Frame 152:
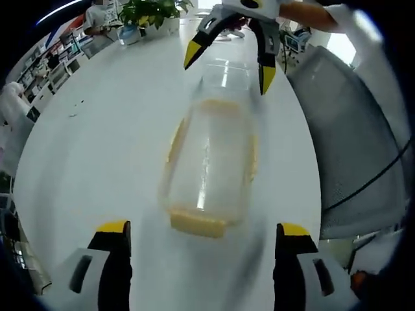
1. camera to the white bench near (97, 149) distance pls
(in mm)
192 mm
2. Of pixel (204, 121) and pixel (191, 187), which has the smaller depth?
pixel (191, 187)
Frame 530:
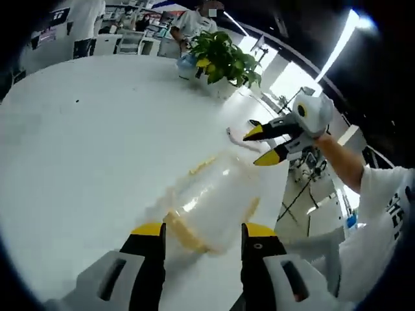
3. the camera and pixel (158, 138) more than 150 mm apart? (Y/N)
Y
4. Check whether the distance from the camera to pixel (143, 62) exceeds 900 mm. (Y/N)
N
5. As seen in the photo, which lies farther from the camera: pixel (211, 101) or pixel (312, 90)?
pixel (312, 90)
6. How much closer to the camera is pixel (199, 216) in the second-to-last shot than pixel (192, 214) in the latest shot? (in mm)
72 mm
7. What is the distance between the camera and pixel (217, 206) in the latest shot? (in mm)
263 mm
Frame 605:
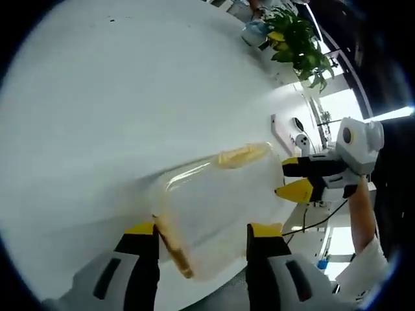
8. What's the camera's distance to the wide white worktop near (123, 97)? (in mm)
142 mm
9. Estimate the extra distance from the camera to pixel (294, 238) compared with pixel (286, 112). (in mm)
1465 mm
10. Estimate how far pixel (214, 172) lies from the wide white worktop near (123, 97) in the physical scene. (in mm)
167 mm
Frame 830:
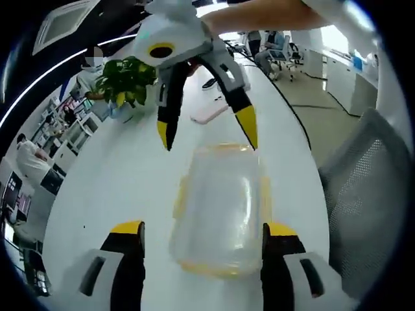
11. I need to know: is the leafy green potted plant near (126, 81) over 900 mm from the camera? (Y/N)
N
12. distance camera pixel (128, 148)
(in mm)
443 mm
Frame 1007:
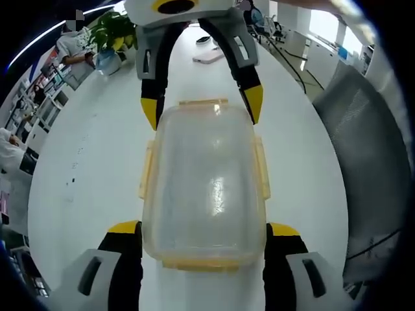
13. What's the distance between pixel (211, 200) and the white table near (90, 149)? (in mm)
310 mm
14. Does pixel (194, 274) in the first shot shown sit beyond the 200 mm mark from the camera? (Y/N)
N
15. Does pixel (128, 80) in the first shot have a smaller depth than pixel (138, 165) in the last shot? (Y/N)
N
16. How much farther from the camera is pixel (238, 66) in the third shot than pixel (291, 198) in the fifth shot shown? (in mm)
151 mm
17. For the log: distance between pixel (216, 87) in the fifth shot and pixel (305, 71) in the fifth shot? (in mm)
2796 mm
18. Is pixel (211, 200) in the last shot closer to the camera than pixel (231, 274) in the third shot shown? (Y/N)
Y
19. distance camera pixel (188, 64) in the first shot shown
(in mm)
175 mm
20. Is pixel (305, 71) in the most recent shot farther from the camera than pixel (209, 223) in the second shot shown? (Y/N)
Y
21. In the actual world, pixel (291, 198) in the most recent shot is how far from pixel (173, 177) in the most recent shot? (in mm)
169 mm
